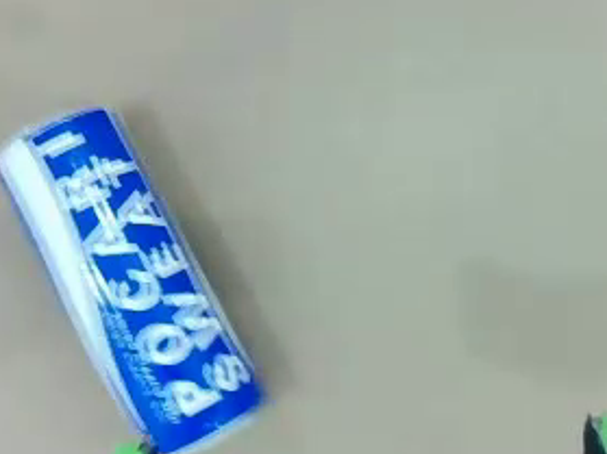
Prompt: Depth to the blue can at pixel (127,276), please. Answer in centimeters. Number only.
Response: 27.9

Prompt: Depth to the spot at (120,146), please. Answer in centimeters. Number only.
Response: 29.3

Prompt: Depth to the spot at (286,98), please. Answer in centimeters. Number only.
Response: 29.5

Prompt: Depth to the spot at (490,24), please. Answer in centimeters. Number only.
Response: 26.2

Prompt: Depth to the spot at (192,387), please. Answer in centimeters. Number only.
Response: 27.8

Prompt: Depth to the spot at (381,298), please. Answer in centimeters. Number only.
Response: 29.4

